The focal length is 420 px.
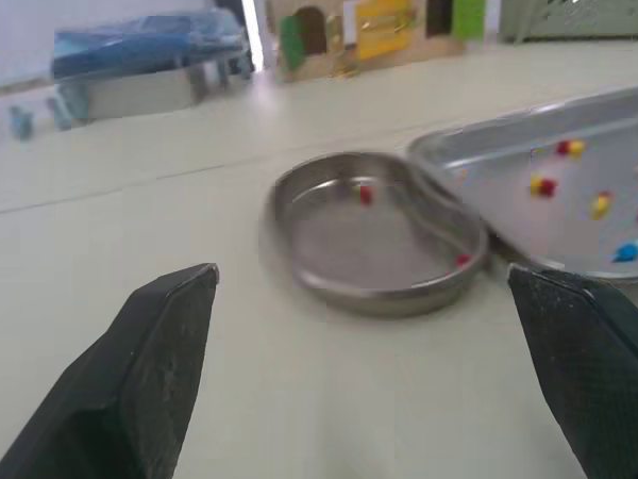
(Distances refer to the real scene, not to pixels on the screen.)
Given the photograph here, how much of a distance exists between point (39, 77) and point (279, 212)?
42.1 cm

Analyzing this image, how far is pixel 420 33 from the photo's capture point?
0.615 m

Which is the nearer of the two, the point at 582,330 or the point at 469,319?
the point at 582,330

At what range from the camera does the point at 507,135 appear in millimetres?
348

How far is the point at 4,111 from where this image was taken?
0.518 metres

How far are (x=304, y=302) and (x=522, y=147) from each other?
0.826 feet

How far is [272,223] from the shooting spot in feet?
0.827

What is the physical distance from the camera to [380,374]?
17.8 centimetres

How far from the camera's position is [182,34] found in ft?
1.721

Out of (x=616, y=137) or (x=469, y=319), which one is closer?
(x=469, y=319)

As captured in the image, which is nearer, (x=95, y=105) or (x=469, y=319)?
(x=469, y=319)

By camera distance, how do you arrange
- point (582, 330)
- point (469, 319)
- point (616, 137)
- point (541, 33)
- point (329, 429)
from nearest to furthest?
point (582, 330), point (329, 429), point (469, 319), point (616, 137), point (541, 33)

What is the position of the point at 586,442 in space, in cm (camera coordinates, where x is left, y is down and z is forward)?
(-4.8, 3.6, 7.2)

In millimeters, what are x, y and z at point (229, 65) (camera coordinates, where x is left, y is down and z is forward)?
(144, -279, 669)

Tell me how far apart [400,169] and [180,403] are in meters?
0.250

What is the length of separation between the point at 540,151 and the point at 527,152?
0.011 meters

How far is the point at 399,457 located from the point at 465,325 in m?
0.071

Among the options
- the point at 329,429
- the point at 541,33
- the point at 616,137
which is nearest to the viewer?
the point at 329,429

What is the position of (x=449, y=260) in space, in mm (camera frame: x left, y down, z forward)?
(-74, 12, 234)

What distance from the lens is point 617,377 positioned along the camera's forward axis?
6.4cm

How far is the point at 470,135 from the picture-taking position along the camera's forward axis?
338mm

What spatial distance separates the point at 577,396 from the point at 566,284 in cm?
2.0

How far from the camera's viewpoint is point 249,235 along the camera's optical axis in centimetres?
28.3
